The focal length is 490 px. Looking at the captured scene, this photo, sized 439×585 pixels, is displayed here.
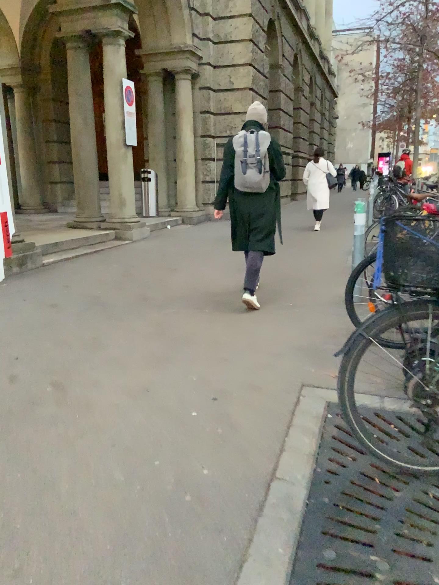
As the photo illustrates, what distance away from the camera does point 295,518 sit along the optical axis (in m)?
1.74

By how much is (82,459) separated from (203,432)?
0.55m

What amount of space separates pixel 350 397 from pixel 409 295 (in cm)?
51

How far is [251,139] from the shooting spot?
416cm

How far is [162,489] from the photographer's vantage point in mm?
1870

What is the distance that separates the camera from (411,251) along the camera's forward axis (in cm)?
177

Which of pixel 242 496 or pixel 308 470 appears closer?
pixel 242 496

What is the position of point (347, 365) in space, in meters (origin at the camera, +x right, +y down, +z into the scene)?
(0.53, 0.32, 1.98)

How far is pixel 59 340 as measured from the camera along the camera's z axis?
343 centimetres

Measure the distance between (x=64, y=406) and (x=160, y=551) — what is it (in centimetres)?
113

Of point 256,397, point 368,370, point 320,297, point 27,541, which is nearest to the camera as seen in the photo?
point 27,541

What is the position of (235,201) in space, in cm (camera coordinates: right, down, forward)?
(15, -76, 433)

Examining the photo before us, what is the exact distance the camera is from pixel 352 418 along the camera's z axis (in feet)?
6.80

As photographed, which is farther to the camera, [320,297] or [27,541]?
[320,297]

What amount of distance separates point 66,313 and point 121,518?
2587 mm

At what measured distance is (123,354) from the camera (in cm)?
321

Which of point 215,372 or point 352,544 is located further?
point 215,372

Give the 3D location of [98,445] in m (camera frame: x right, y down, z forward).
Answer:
(-0.53, 0.71, 2.16)

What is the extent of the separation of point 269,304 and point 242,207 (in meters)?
0.89

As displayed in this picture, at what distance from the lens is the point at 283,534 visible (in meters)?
1.66

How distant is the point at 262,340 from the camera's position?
348 cm

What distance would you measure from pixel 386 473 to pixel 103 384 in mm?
1567

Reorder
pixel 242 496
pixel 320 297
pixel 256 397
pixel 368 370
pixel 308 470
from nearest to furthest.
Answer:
pixel 242 496, pixel 308 470, pixel 256 397, pixel 368 370, pixel 320 297
